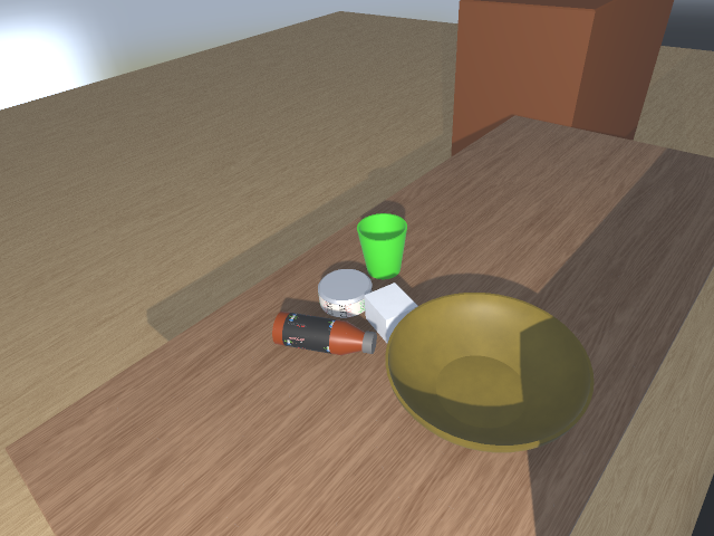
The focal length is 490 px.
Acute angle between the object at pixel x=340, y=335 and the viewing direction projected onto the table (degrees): 71
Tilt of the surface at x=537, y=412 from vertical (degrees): 59
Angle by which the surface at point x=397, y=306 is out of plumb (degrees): 90
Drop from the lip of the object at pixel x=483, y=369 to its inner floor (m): 0.06
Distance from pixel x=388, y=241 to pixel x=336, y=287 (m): 0.11
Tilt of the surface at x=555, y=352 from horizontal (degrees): 45
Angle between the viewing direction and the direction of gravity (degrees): 52
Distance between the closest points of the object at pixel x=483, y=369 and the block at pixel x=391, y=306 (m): 0.02
